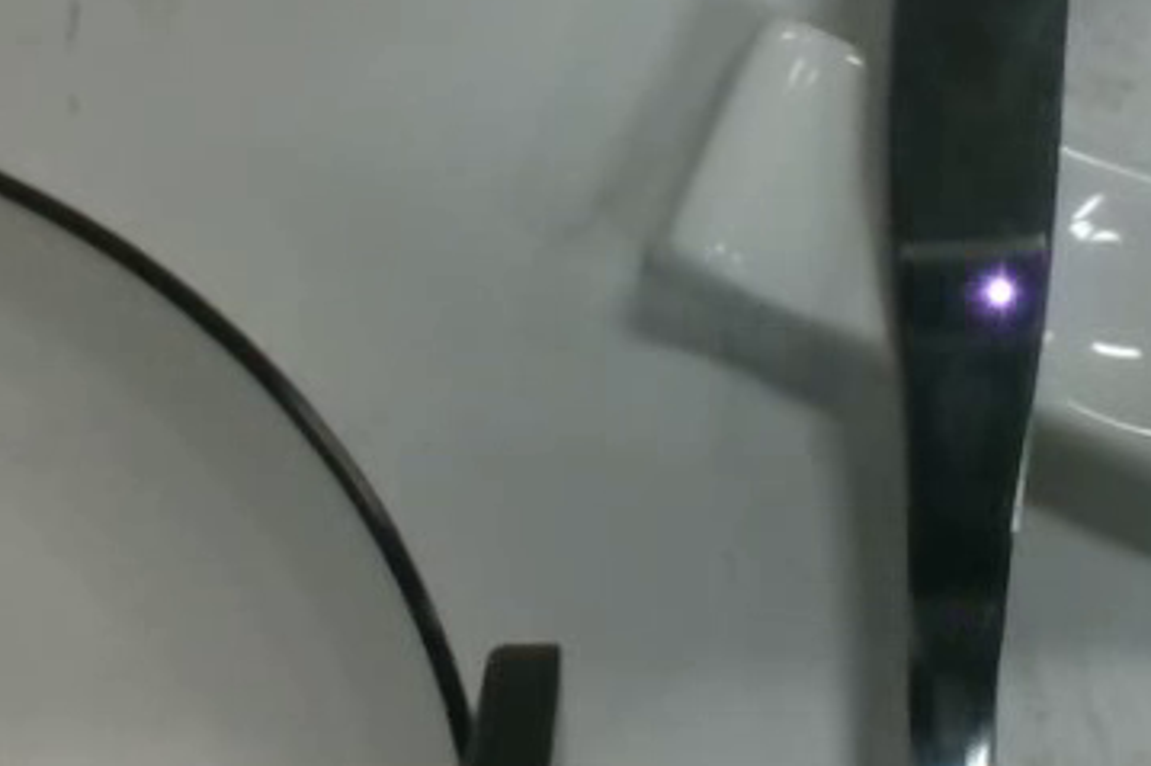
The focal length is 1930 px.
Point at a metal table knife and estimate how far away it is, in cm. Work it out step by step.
Position in the image: (982, 1)
Edge pixels: (891, 289), (1045, 299)
Size in pixels = √((1045 - 891)² + (299 - 289)²) = 154 px
Actual size ≈ 1.6 cm
Distance = focal length · actual size / size in pixels = 1930 · 1.6 / 154 = 20.1 cm
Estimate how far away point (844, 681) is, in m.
0.220
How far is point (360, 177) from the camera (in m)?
0.228
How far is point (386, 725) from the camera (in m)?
0.219
